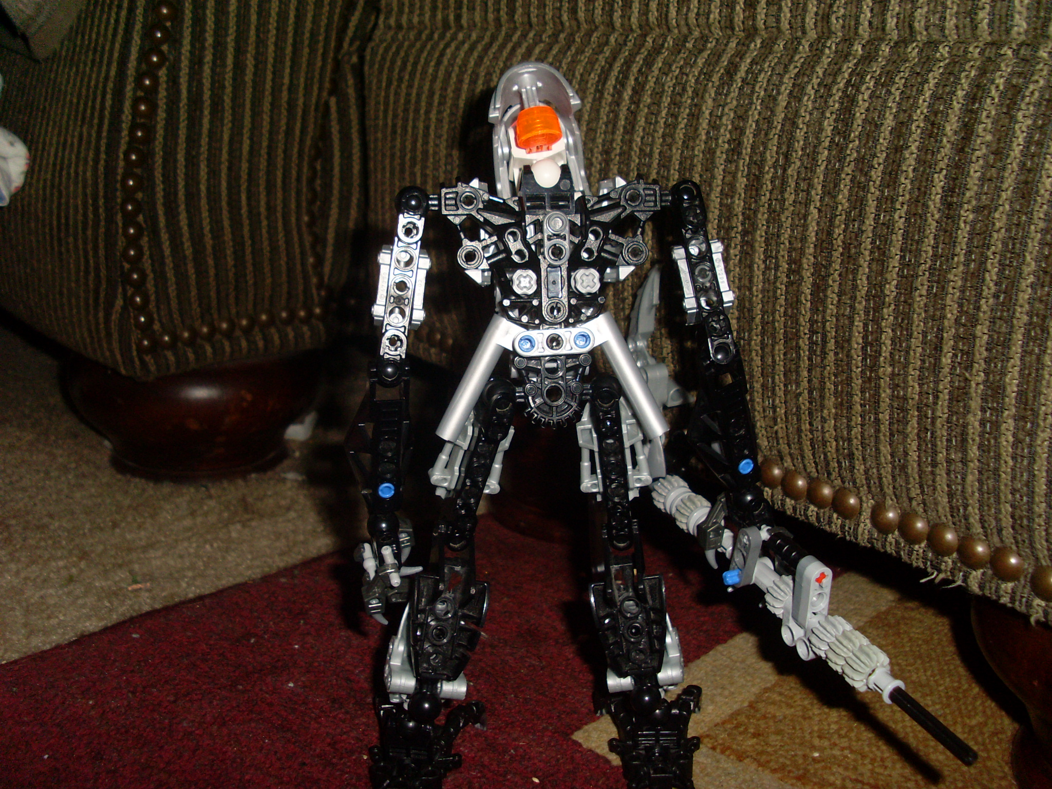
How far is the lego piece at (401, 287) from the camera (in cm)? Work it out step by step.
Edges: (410, 214), (392, 359)
Actual size ≈ 4.3 cm
Apparent size = √((410 - 392)² + (359 - 214)²) = 146 px
Focal length ≈ 1150 px
Distance = focal length × actual size / apparent size = 1150 × 4.3 / 146 = 33.9 cm
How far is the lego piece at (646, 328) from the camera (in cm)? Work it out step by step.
Edges: (650, 270), (681, 405)
Actual size ≈ 5.3 cm
Apparent size = √((681 - 650)² + (405 - 270)²) = 139 px
Distance = focal length × actual size / apparent size = 1150 × 5.3 / 139 = 43.8 cm
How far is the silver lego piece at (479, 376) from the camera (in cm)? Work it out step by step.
Edges: (510, 321), (439, 436)
Actual size ≈ 3.9 cm
Apparent size = √((510 - 439)² + (436 - 321)²) = 135 px
Distance = focal length × actual size / apparent size = 1150 × 3.9 / 135 = 33.2 cm
